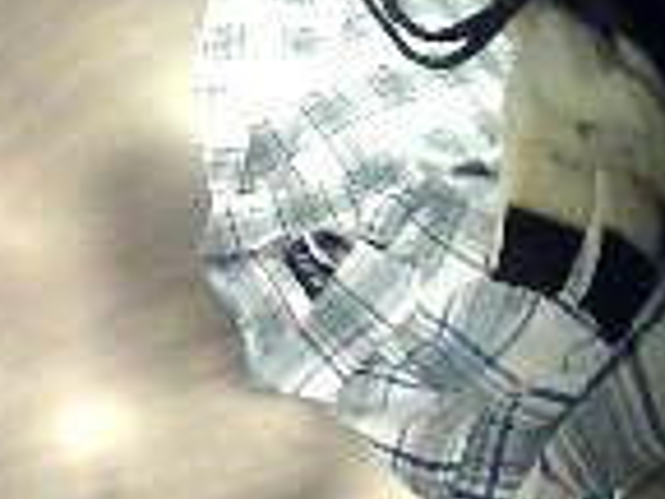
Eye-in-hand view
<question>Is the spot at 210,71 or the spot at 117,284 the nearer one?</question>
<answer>The spot at 117,284.</answer>
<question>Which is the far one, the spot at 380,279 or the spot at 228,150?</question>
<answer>The spot at 228,150.</answer>
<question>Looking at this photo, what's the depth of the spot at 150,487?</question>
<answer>8.0 inches.</answer>
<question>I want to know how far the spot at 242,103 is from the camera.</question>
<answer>10.6 inches.</answer>
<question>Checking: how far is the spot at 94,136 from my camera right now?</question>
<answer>10.1 inches.</answer>
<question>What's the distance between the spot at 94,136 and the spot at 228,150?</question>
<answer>4.6 inches.</answer>
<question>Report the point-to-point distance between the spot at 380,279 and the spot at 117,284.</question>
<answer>7.3 inches.</answer>
